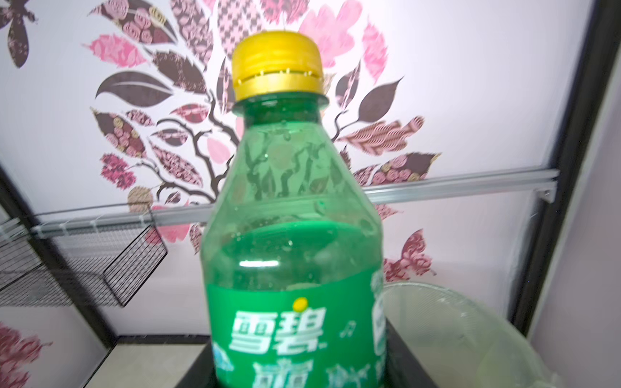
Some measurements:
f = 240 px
Question: From this vantage point, how far off is the point at 531,379 (cm)?
Answer: roughly 33.2cm

Question: Work out how far the point at 583,320 is from the camera's viewpoint. (in cm)
Answer: roughly 48.1cm

Question: From this vantage point, how far off is the point at 442,274 (cm)?
Answer: roughly 63.8cm

Question: What is the range offset of the point at 138,129 behind the point at 435,80 (cm)?
Answer: roughly 7.8cm

Question: Let me know the depth of the point at 520,104. (in cm)
Answer: roughly 42.5cm

